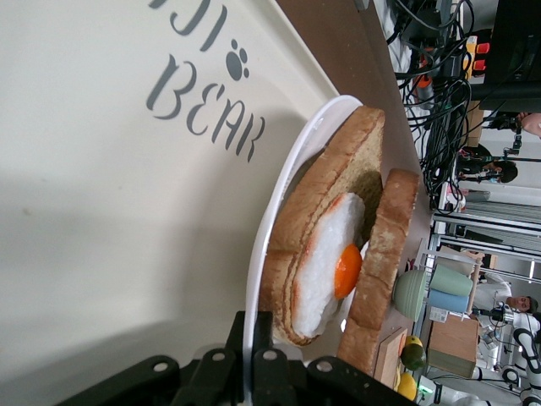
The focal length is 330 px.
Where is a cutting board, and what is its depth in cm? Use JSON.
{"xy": [387, 361], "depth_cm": 73.0}
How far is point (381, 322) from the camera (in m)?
0.172
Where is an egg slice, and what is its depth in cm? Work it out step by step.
Pixel: (327, 272)
Edges: (304, 335), (356, 195)
Size in pixels = √((356 - 304)² + (335 - 195)²) = 149 px
True size ≈ 8.7 cm
Distance = focal length · true size / size in pixels = 330 · 8.7 / 149 = 19.3 cm
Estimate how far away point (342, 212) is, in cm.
18.7
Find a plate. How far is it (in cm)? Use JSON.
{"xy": [330, 117], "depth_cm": 17.8}
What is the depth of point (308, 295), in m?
0.171
